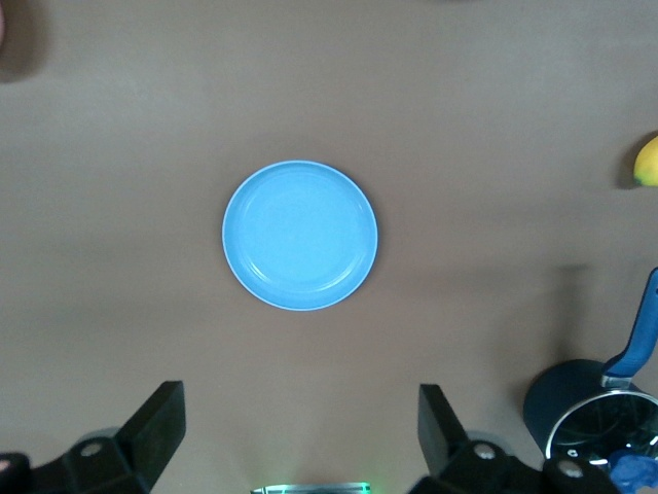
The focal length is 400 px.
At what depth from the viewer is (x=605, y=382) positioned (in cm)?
51.7

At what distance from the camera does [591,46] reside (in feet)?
1.522

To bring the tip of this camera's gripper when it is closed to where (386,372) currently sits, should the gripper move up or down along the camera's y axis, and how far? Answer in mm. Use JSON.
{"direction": "down", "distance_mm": 123}

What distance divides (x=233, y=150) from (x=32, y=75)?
10.10 inches

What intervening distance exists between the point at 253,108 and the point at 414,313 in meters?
0.347

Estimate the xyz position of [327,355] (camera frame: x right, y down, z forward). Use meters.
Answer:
(-0.006, 0.156, 0.582)

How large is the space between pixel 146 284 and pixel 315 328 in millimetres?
245

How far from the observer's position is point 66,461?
0.102 meters

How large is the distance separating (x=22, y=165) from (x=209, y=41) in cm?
29.3

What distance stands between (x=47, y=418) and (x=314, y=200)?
0.547m

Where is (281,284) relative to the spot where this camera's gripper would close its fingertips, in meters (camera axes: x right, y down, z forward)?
(-0.058, -0.011, 0.381)

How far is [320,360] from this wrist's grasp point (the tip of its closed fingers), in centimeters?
43.4

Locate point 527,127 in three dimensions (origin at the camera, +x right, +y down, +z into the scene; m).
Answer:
(0.243, -0.151, 0.490)

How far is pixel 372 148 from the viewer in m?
0.500

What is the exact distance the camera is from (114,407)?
612 mm

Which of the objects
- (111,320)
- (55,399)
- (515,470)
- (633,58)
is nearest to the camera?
(515,470)

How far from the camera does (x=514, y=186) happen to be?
1.675 ft

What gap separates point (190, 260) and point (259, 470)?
366 mm

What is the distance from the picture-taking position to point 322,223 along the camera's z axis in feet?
1.716

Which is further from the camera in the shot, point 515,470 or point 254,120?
point 254,120

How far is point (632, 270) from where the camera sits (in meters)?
0.540

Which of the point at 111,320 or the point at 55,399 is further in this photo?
the point at 55,399

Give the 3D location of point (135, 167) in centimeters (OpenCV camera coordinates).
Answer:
(-25.3, -10.5, 50.9)

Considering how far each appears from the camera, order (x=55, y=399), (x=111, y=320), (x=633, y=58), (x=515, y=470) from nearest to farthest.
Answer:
(x=515, y=470) < (x=633, y=58) < (x=111, y=320) < (x=55, y=399)

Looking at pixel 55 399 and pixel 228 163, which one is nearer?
pixel 228 163

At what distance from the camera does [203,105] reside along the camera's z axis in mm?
487

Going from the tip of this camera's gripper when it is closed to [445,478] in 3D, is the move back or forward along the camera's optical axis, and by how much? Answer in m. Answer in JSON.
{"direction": "back", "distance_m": 0.071}
